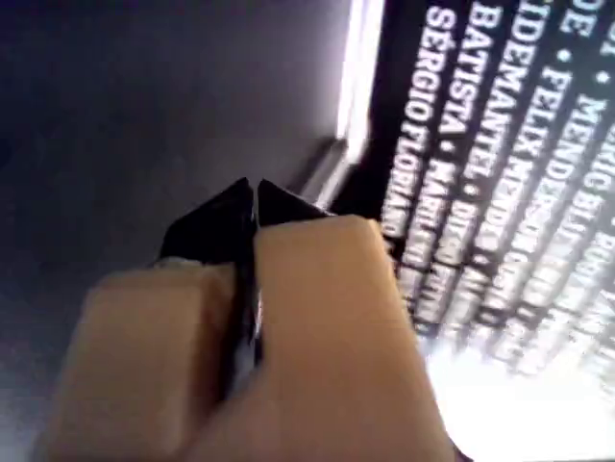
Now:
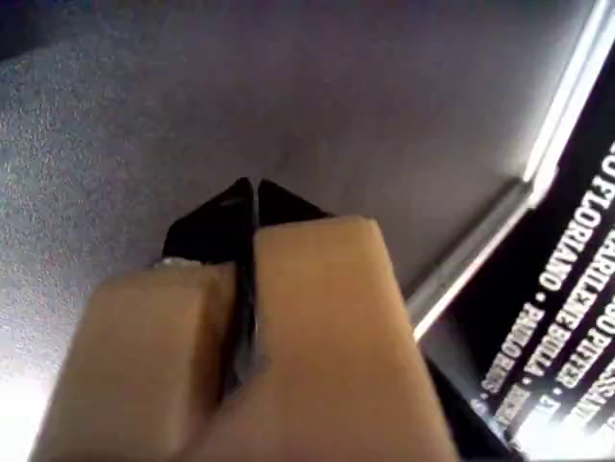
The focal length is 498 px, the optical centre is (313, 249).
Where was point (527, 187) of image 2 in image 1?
[342, 144]
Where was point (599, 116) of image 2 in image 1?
[393, 66]
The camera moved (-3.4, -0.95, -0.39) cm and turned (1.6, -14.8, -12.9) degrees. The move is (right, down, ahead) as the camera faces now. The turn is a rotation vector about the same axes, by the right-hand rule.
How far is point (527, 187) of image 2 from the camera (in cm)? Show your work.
Match in image 1: (342, 144)
Lens distortion: small
Without the rotation = (342, 144) rotated by (-1.6, 14.8, 12.9) degrees = (497, 177)
Parallax in x = 497 - 527 = -30 px
Pixels from centre = 497 - 313 = 184 px
Depth = (focal length × move right - pixels from centre × move ahead) / parallax = (498 × (-3.4) - 184 × (-0.39)) / (-30) = (-1693.2 - (-71.76)) / (-30) = -1621.44 / (-30) = 54.0 cm
